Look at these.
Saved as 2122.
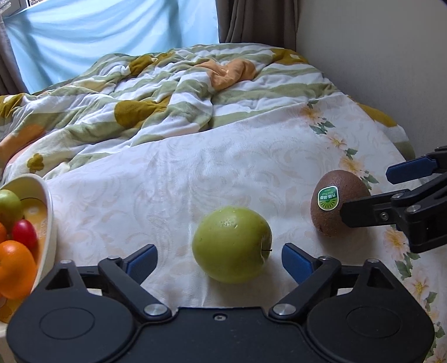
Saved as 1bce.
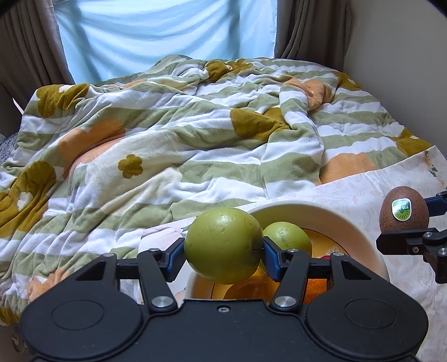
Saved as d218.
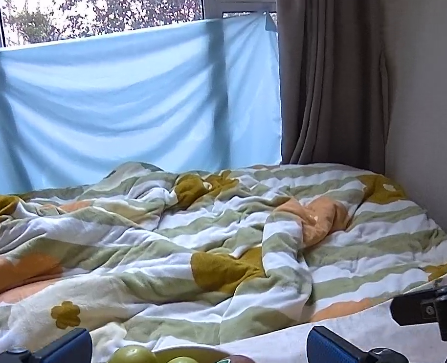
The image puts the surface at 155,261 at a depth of 81.5 centimeters.
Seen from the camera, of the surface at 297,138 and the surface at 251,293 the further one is the surface at 297,138.
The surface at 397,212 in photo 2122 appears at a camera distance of 8.2 centimeters.
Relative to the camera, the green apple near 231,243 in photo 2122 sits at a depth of 12.4 centimeters.
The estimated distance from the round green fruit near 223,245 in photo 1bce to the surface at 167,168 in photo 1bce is 43.3 centimeters.
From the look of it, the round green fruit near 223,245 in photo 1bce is 11.5 centimeters from the camera.
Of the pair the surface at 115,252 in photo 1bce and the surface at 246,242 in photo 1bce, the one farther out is the surface at 115,252 in photo 1bce.
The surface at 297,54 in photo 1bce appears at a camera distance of 101.0 centimeters.
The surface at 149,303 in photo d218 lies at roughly 73.8 centimeters from the camera.
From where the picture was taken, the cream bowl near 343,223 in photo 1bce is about 18.6 centimeters away.
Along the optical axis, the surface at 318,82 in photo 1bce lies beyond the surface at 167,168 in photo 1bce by 19.8 centimeters.
